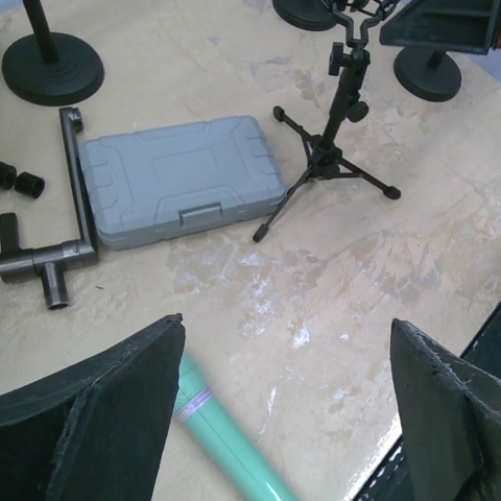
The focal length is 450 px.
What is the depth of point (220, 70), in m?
0.607
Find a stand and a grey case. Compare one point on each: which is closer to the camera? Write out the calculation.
Stand: at (54, 72), depth ≈ 52.4 cm
Grey case: at (180, 180), depth ≈ 46.3 cm
Comparison: 46.3 < 52.4
Closer to the camera: grey case
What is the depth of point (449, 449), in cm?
8.8
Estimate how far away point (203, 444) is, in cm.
38.5
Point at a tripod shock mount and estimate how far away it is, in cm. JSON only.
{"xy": [349, 63], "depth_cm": 39.1}
